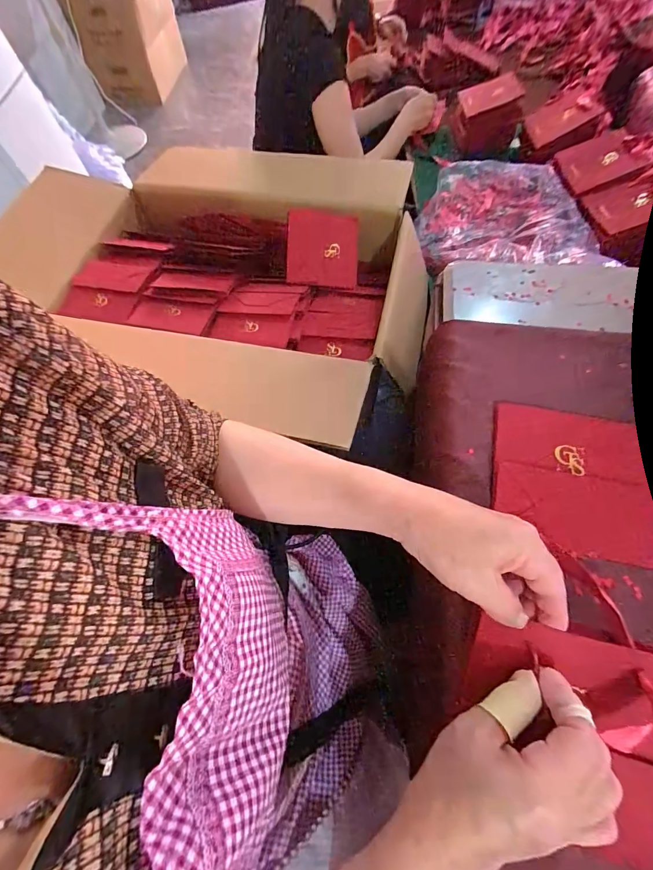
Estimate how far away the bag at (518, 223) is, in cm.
81.9
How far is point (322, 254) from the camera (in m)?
0.750
